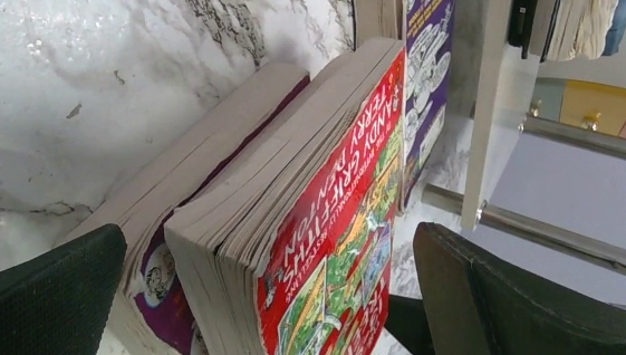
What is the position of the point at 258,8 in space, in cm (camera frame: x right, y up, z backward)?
(-2.4, 7.5, -21.3)

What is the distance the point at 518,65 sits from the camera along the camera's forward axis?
1.484 feet

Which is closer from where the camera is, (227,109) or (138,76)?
(138,76)

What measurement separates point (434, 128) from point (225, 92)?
269 millimetres

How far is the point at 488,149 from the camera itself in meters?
0.457

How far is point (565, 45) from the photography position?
0.331 meters

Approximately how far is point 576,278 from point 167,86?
0.859 meters

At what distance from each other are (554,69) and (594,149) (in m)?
0.112

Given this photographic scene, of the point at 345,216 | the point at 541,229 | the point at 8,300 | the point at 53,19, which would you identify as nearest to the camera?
the point at 8,300

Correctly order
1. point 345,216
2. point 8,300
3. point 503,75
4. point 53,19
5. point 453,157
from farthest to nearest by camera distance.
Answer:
point 453,157 → point 503,75 → point 345,216 → point 53,19 → point 8,300

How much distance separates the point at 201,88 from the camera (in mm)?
198

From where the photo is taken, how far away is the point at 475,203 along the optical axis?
51.5 cm

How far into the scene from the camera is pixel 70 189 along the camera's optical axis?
0.522 feet

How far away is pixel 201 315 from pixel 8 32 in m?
0.102

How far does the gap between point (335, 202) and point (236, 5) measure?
94mm

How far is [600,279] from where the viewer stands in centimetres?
83.0

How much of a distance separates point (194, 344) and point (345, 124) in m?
0.103

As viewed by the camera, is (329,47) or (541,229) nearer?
(329,47)

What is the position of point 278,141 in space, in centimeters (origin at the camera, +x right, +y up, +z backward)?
(-1.2, 1.3, -16.9)

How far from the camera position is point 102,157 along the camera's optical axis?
0.544ft

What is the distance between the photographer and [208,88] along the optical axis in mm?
202

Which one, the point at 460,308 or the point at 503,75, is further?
the point at 503,75

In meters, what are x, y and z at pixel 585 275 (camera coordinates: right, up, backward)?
(0.462, -0.166, -0.840)
